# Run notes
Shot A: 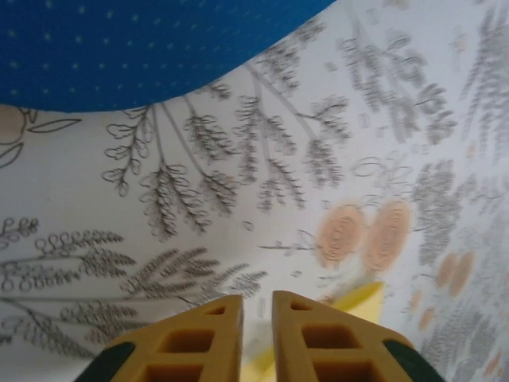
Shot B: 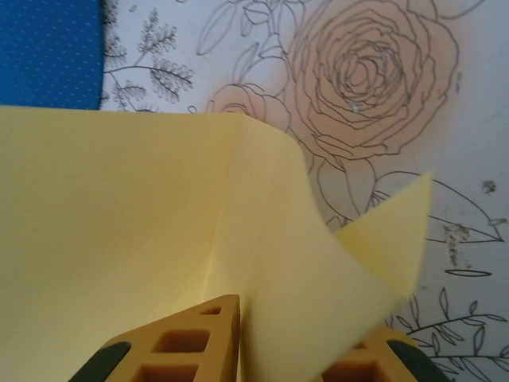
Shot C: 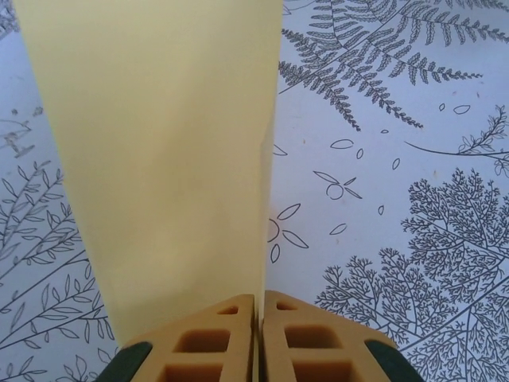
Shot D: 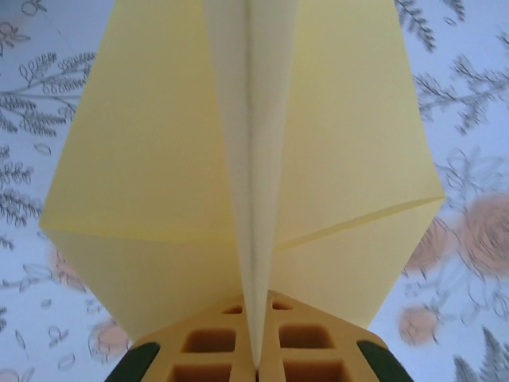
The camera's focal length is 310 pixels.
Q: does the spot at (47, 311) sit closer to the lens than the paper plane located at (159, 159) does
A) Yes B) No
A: B) No
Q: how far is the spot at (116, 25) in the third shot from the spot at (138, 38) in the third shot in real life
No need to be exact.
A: 0.01 meters
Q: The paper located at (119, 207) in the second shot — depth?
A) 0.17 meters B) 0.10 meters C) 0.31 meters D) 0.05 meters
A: B) 0.10 meters
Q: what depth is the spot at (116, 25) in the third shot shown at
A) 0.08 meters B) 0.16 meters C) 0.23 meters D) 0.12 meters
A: D) 0.12 meters
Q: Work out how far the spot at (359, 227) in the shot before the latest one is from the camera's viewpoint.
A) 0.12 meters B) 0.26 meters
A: A) 0.12 meters
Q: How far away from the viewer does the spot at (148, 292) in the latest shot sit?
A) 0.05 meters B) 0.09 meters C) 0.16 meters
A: B) 0.09 meters
